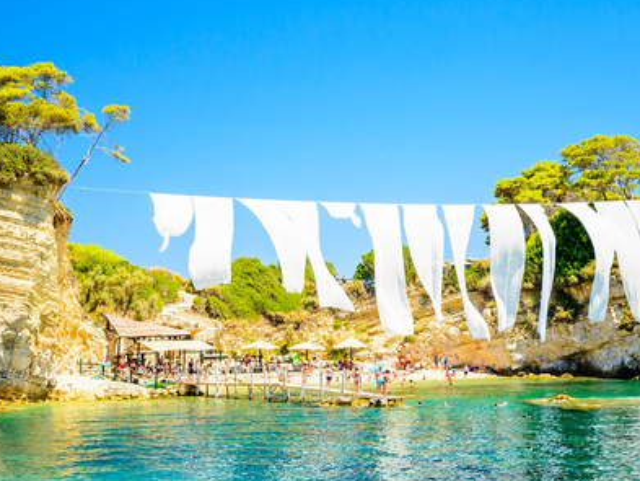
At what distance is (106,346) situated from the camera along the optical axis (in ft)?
140

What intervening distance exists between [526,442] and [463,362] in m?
35.7

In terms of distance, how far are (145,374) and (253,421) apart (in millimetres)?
17102

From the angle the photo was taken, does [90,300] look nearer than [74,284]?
No

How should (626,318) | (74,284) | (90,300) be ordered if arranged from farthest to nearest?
(90,300) → (626,318) → (74,284)

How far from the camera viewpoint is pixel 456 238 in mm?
13962

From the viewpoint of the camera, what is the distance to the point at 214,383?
34.1m

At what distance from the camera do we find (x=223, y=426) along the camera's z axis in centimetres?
2155

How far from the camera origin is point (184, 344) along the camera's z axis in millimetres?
38630

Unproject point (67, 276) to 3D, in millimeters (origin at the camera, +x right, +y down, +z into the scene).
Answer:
(-11654, 1688, 32963)

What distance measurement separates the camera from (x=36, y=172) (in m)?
27.5

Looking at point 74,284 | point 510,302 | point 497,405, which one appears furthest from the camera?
point 74,284

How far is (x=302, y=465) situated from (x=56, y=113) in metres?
21.5

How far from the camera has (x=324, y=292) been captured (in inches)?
586

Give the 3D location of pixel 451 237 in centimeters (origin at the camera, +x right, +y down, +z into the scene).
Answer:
(253, -4, 1399)

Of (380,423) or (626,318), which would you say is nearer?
(380,423)

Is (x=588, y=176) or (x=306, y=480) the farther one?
(x=588, y=176)

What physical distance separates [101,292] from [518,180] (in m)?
31.5

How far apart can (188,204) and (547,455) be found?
914 cm

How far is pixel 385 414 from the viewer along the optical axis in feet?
80.4

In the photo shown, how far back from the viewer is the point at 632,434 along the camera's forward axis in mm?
17984

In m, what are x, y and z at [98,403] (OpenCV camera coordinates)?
(-9.22, 6.79, 29.32)

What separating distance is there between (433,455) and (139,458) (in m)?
6.40
